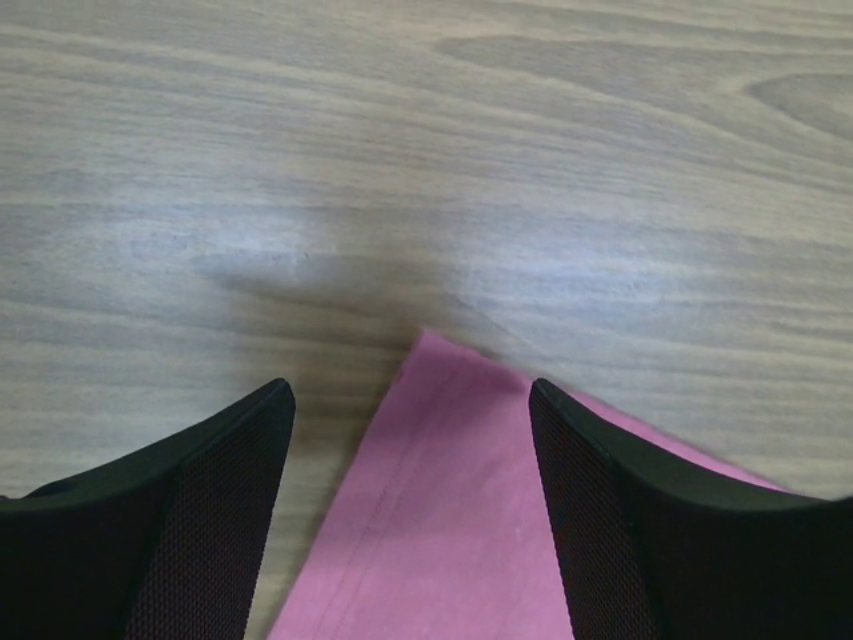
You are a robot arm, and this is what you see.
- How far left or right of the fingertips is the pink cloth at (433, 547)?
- Just about 0.3 inches to the right.
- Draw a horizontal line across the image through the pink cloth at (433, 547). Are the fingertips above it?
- Yes.
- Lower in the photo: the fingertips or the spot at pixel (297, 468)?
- The spot at pixel (297, 468) is lower in the photo.
